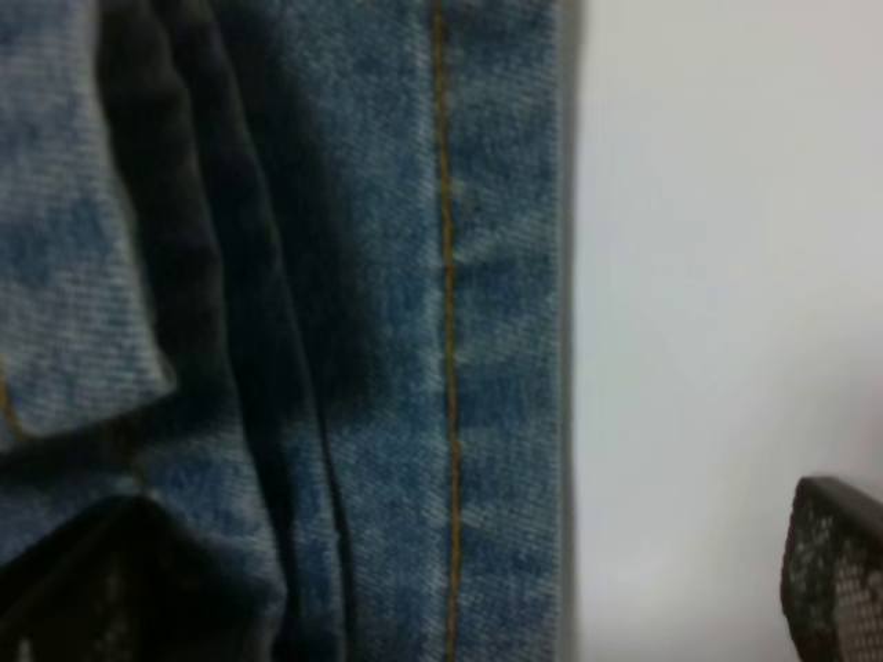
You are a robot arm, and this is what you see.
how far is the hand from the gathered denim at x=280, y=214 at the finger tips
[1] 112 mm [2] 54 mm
2
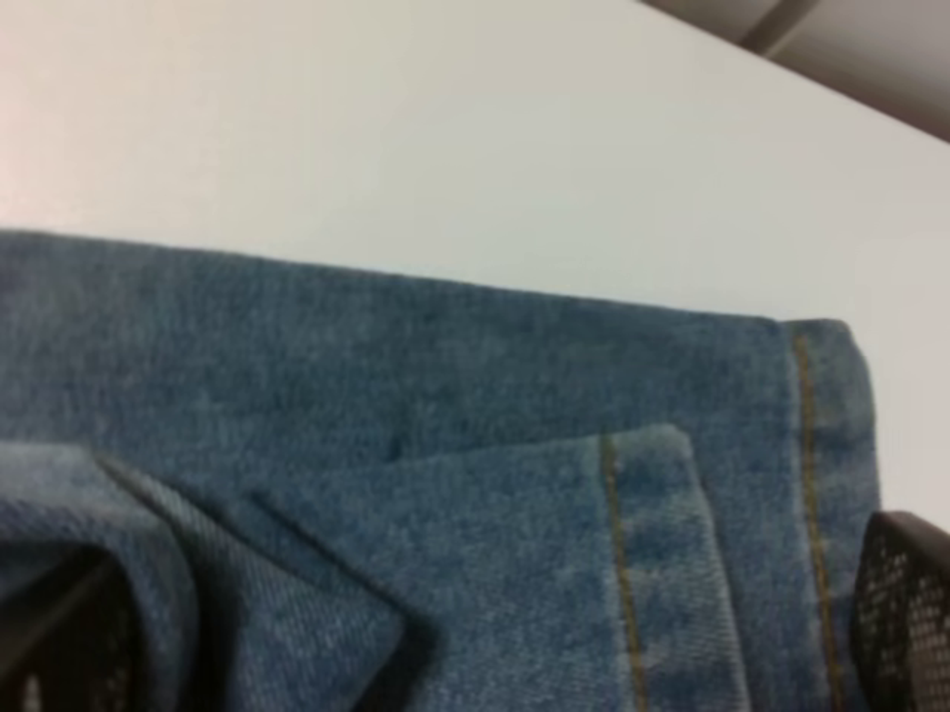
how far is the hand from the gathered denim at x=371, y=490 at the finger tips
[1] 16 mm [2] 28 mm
2
